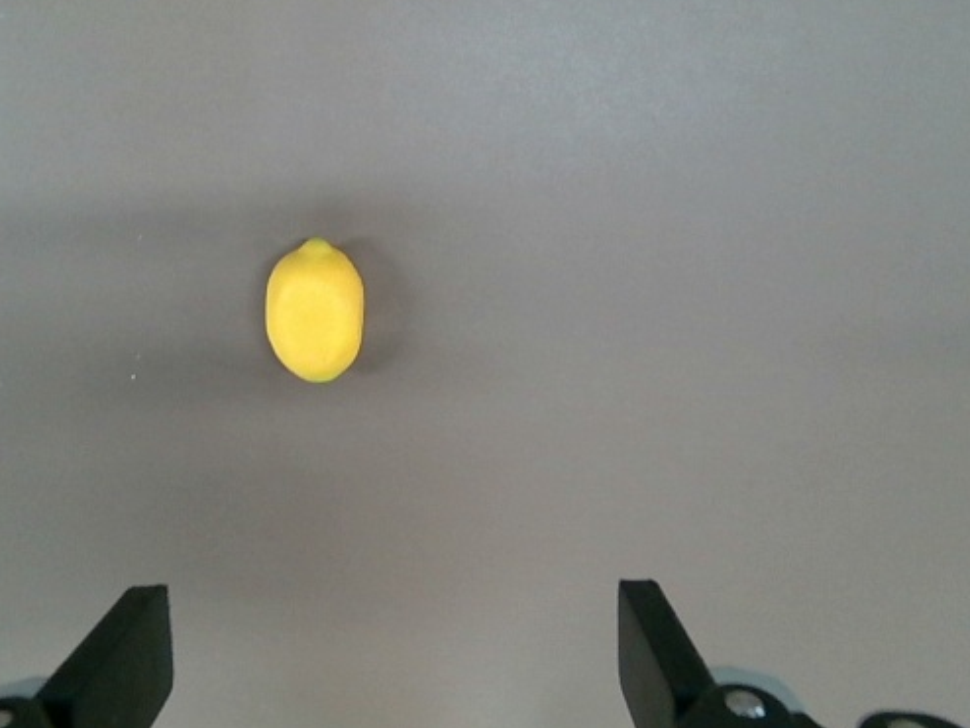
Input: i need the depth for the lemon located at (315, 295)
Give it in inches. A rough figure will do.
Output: Maybe 18in.
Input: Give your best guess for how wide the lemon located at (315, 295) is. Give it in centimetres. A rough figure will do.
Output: 6cm wide.
